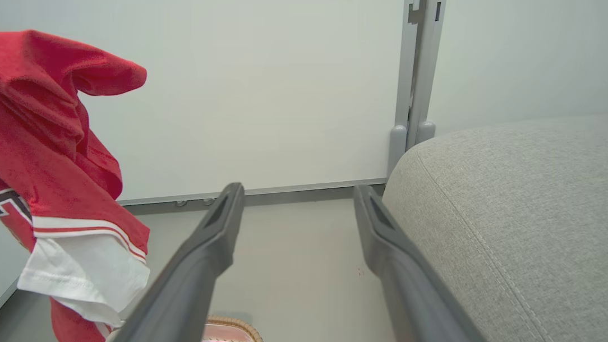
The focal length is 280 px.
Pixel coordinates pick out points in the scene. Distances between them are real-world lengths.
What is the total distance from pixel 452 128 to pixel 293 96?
0.41m

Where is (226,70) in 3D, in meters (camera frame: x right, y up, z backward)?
(-0.178, 0.230, -0.619)

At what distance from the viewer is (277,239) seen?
73.4 cm

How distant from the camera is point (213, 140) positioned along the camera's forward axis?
711 mm

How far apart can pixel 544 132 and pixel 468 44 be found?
321 mm

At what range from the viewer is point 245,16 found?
0.56 metres

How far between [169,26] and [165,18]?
1.6 centimetres

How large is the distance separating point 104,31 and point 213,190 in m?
0.46

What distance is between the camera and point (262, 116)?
26.80 inches

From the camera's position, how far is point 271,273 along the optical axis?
649 mm

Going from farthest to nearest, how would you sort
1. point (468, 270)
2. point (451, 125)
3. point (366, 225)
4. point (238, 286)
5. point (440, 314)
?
point (451, 125) > point (238, 286) > point (468, 270) > point (366, 225) > point (440, 314)

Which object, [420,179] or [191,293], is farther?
[420,179]

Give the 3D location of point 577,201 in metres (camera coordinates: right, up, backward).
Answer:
(0.260, -0.029, -0.267)

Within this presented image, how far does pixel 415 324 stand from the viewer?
62 millimetres

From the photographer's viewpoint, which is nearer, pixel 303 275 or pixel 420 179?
pixel 420 179

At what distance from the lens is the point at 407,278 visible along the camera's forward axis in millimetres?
72

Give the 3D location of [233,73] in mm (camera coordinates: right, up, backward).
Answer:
(-162, 225, -623)

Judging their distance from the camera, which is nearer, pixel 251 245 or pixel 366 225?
pixel 366 225

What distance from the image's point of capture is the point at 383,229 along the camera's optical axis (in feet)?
0.29

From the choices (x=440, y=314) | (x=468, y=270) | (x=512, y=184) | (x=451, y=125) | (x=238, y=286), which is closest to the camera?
(x=440, y=314)

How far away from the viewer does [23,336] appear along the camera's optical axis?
22.04 inches

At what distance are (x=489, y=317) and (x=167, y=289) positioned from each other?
0.27 m

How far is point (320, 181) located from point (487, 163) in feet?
1.58
